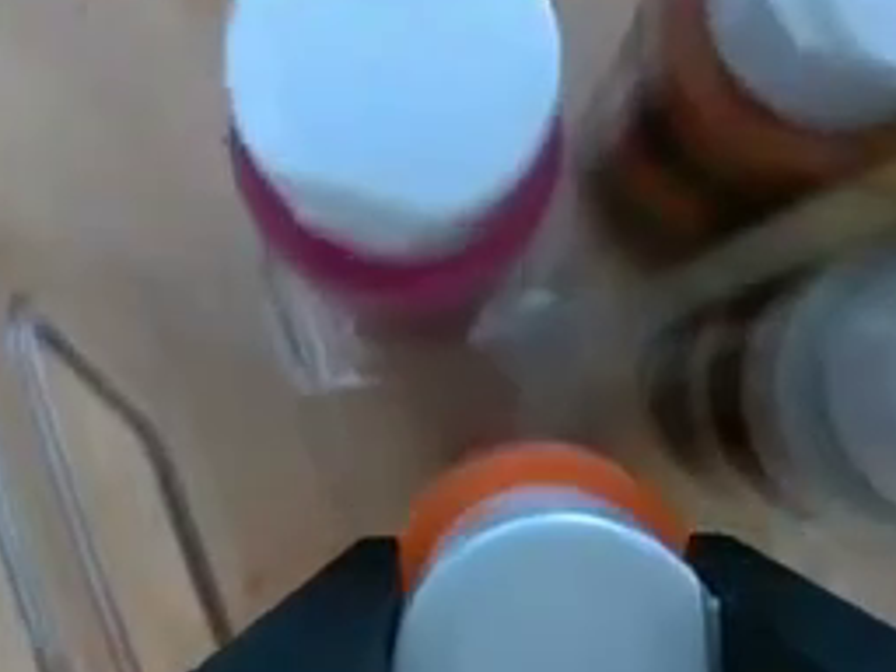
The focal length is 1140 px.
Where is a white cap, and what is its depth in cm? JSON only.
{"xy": [390, 29], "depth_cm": 8.5}
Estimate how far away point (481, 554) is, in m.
0.086
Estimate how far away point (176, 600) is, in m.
0.186
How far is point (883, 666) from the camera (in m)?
0.077
